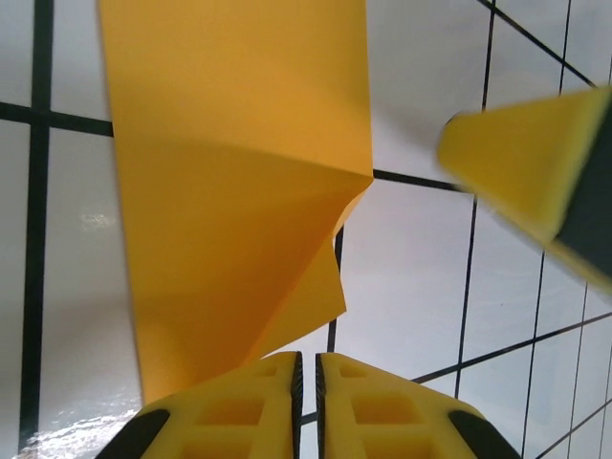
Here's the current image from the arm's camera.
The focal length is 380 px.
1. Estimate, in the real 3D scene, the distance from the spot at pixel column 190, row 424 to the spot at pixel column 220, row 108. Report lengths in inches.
3.5 in
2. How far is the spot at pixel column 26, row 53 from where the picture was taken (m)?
0.088 m
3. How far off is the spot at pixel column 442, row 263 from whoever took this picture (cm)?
19.6 cm
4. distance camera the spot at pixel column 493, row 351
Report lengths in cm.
23.9 cm
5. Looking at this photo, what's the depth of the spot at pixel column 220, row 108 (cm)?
11.7 cm
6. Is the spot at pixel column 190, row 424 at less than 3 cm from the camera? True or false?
false
